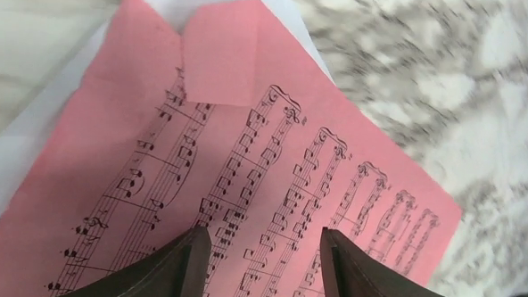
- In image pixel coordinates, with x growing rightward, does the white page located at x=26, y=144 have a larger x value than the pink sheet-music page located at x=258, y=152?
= no
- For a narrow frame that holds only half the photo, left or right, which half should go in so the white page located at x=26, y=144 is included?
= left
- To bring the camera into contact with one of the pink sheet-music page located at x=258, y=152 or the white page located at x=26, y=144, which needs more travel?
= the pink sheet-music page
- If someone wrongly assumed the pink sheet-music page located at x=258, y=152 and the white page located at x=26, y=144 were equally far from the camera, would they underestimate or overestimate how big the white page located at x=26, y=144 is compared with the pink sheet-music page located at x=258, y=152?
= overestimate
